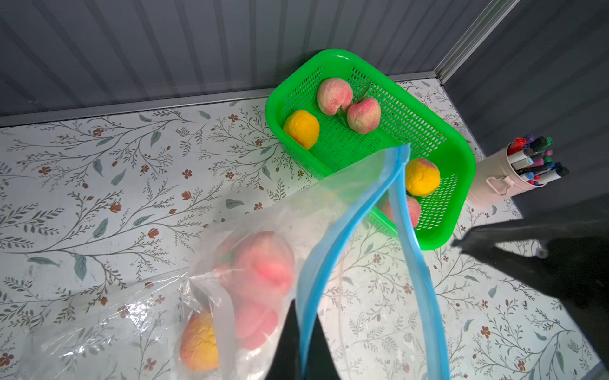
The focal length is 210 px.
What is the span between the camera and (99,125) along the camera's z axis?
390 mm

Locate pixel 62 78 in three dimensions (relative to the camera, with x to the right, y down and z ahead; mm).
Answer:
(-400, -172, 351)

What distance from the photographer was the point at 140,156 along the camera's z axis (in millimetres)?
385

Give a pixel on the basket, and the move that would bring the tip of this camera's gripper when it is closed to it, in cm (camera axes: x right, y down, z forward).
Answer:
(329, 53), offset (5.1, -30.7, 33.4)

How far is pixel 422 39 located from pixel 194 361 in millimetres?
746

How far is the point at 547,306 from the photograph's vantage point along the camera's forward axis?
1.450ft

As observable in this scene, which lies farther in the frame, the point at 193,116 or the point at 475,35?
the point at 475,35

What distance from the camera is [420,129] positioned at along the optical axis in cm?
45.7

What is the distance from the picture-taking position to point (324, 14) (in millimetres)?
404

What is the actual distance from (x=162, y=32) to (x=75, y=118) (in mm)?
225

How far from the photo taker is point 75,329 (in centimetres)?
28.8

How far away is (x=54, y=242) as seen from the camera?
1.038 feet

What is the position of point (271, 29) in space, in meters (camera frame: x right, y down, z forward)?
(-0.062, -0.277, 0.394)

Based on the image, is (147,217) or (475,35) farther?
(475,35)

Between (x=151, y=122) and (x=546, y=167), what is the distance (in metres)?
0.738

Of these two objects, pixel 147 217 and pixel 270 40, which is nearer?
pixel 147 217

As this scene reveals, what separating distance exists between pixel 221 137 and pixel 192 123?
2.54 inches

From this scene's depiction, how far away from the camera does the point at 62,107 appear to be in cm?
39.2
